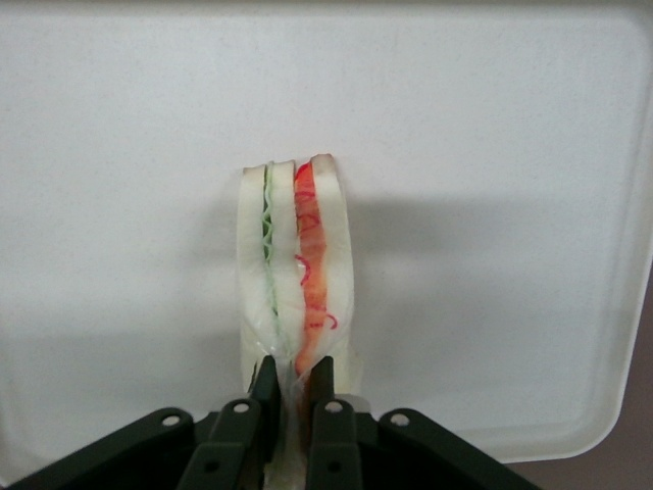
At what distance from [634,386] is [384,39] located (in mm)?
265

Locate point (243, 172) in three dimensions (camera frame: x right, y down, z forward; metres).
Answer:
(-0.043, -0.039, 0.197)

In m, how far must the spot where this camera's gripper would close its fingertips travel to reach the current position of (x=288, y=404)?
0.028

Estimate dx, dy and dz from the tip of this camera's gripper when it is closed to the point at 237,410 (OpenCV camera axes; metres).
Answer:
(-0.015, -0.005, -0.048)

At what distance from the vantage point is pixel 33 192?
7.73 inches

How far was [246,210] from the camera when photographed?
0.576 ft

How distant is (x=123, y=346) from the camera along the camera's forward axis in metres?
0.222

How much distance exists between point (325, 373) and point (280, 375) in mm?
17

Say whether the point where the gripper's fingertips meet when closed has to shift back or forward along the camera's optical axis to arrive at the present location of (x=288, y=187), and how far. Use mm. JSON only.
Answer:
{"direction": "forward", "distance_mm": 19}

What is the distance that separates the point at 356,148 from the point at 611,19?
0.462 ft

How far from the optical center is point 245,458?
91 mm

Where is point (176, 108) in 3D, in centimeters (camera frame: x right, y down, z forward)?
(-7.5, -6.9, 19.2)

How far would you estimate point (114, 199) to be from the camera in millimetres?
201

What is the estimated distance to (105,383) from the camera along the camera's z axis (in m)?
0.227

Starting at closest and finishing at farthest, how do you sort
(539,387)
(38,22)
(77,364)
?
(38,22), (77,364), (539,387)

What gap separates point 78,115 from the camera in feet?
0.620

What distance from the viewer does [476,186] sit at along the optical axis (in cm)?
21.3

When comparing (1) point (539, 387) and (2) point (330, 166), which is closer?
(2) point (330, 166)

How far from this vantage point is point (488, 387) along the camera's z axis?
0.811ft

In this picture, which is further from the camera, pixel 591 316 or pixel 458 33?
pixel 591 316

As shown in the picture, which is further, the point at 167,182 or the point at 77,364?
the point at 77,364

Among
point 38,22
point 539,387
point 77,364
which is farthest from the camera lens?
point 539,387

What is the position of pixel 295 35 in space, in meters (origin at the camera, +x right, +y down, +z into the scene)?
(-0.016, -0.102, 0.187)

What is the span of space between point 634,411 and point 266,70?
1.021ft

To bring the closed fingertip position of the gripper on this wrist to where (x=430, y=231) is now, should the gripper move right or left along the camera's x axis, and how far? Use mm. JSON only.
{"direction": "right", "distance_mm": 67}

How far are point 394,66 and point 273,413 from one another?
16.6 centimetres

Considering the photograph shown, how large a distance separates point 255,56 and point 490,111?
0.121m
